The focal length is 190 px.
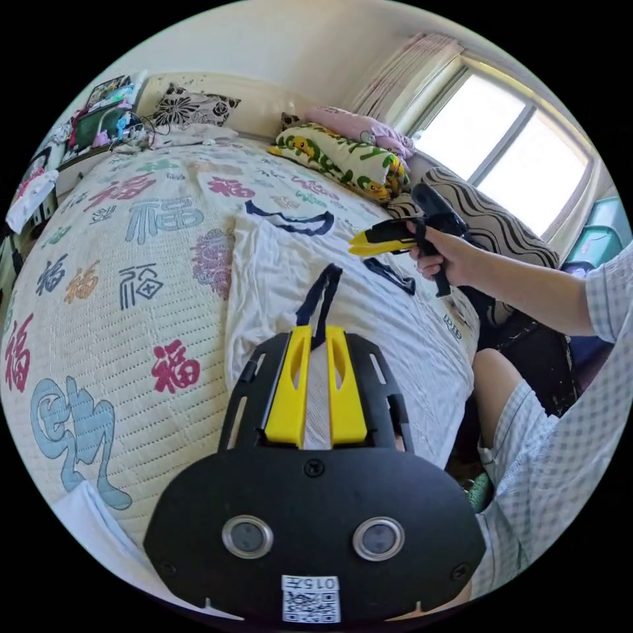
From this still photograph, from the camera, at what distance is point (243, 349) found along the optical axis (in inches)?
8.30

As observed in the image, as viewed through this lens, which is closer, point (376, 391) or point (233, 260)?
point (376, 391)

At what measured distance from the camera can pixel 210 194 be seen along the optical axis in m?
0.355

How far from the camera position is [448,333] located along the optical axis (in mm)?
472

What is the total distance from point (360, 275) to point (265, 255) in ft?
0.712

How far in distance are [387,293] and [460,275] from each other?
0.674ft

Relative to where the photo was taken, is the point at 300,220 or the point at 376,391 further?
the point at 300,220

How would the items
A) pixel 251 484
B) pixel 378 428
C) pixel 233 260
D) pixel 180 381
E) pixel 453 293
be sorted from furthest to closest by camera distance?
pixel 453 293 → pixel 233 260 → pixel 180 381 → pixel 378 428 → pixel 251 484

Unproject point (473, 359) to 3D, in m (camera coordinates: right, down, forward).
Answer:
(0.568, 0.134, 0.531)

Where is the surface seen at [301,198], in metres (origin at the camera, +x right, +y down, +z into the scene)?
(-0.057, -0.427, 0.549)

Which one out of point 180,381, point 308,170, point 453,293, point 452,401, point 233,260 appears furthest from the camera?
point 308,170

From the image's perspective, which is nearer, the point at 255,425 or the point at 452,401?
the point at 255,425

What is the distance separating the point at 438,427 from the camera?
27.0cm

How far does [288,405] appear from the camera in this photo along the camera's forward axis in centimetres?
7.1

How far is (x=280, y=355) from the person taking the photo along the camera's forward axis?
9.4 centimetres

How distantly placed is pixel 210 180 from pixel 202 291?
17.46 inches

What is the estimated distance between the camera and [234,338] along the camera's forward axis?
0.211 metres

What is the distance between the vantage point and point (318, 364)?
9.64 inches

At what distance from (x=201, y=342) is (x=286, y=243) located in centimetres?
26.5

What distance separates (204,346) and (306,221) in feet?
1.337

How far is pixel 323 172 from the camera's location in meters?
1.086

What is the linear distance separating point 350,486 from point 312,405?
0.586ft

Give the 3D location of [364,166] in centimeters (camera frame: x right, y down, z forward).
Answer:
(31.2, -104.4, 95.1)
